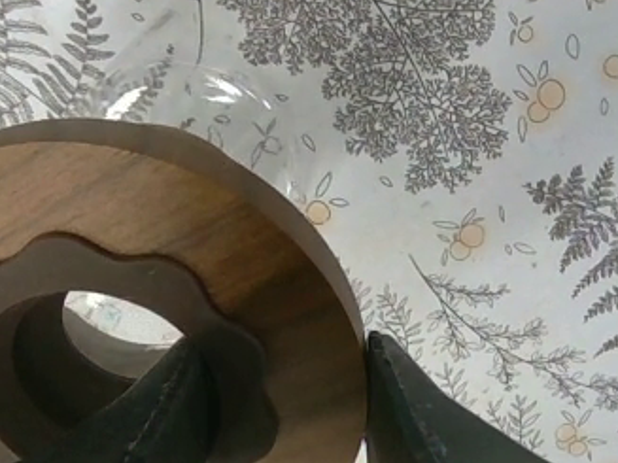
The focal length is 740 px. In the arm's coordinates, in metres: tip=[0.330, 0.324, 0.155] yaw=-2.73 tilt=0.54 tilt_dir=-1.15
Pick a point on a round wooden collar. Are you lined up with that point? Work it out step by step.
Round wooden collar: at (138, 214)
Going straight down, the gripper lands at: (282, 352)
Gap right in the picture ≈ -0.022 m
Gap up in the picture ≈ 0.034 m
Picture right, in the arm's axes = (cos(yaw), sin(yaw)) = (cos(-2.73), sin(-2.73)) = (-0.916, -0.400)
Picture up, in the arm's axes = (-sin(yaw), cos(yaw)) = (0.400, -0.916)
Move = gap right × picture right + gap up × picture up = -0.022 × (-0.916, -0.400) + 0.034 × (0.400, -0.916) = (0.034, -0.022) m
Goal = tip + move = (0.330, 0.324) + (0.034, -0.022) = (0.364, 0.302) m
Length of the move = √(0.034² + (-0.022)²) = 0.040 m
Lined up (within 0.02 m)? 0.040 ≥ 0.02, so no
